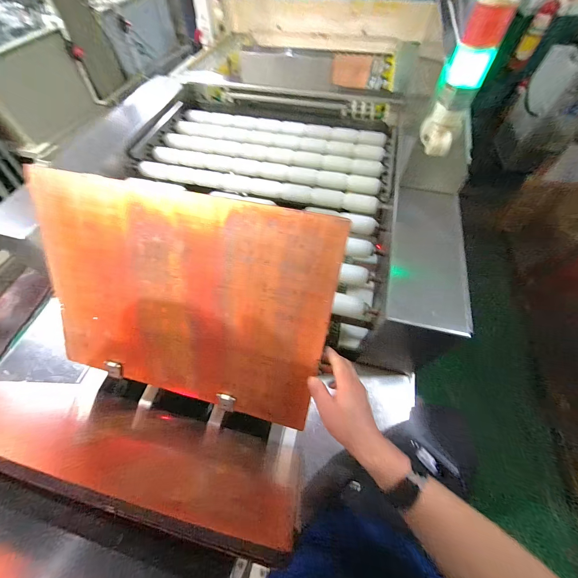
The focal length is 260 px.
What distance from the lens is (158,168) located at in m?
0.802

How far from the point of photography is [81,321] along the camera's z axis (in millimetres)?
538

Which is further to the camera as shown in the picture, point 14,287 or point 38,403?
point 14,287

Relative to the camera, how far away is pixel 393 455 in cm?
34.6

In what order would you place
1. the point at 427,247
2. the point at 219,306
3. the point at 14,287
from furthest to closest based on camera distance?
the point at 14,287, the point at 427,247, the point at 219,306

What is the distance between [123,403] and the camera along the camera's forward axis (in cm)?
68.7

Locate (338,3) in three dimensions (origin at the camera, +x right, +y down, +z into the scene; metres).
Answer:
(0.215, -1.232, 1.133)

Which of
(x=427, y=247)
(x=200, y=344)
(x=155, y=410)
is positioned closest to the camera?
(x=200, y=344)

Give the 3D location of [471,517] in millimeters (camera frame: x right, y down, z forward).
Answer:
(208, 260, 299)

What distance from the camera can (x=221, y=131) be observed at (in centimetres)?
91.6

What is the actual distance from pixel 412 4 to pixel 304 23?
458mm

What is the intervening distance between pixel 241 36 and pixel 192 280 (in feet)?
5.040

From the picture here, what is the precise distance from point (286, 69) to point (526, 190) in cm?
180.8

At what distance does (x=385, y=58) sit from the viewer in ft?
4.039

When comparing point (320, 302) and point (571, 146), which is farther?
point (571, 146)

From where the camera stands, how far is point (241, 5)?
1.248m

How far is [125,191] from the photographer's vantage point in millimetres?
420

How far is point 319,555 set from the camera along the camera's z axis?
400mm

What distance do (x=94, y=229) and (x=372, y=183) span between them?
0.657m

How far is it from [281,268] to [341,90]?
2.647 ft

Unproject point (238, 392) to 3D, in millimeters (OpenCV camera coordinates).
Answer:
(-99, 205, 517)

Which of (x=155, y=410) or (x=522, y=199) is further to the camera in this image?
(x=522, y=199)

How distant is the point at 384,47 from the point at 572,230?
1.350 metres
